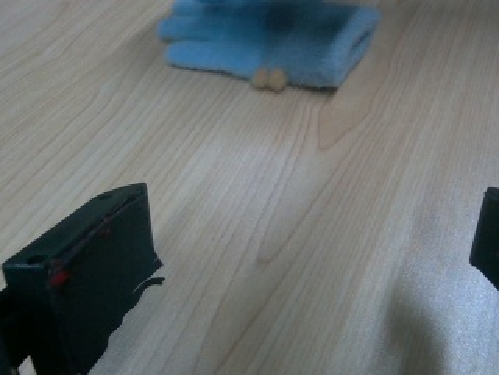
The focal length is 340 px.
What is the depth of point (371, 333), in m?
0.111
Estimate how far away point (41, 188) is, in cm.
15.4
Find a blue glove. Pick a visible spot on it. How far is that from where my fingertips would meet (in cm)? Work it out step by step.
Where the fingertips would meet: pixel (309, 210), depth ~ 11.4 cm
Blue glove: pixel (301, 39), depth ~ 17.4 cm
Forward = object depth - fingertip depth = 17.4 - 11.4 = 6.0 cm
Right of the fingertips ~ 0.1 cm
Down from the fingertips ~ -8.4 cm
Distance = sqrt(forward**2 + right**2 + down**2) = sqrt(6.0**2 + 0.1**2 + (-8.4)**2) = 10.3 cm
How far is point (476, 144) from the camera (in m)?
0.149
